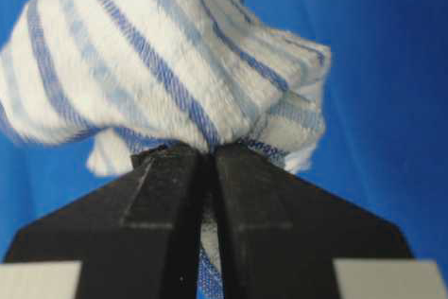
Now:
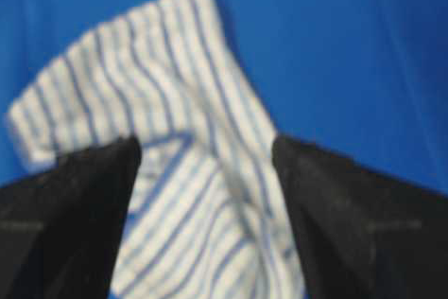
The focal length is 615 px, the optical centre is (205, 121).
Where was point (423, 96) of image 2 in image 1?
[362, 152]
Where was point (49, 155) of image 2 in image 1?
hidden
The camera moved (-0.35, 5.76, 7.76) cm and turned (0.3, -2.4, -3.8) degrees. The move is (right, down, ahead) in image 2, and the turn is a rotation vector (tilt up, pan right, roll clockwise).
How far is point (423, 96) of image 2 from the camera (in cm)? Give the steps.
In image 1: (362, 152)
Lens distortion: small
With the camera's turn undone = (362, 152) rotated by (-0.3, 2.4, 3.8) degrees = (387, 167)
Parallax in y = 167 - 96 = 71 px
Pixels from centre = 167 - 121 = 46 px
Depth = (focal length * move down - pixels from centre * move ahead) / parallax = (615 * 5.76 - 46 * 7.76) / 71 = (3542.4 - 356.96) / 71 = 3185.44 / 71 = 44.9 cm
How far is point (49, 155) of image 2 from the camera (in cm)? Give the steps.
In image 1: hidden, so can't triangulate
Estimated depth ≈ 42.4 cm
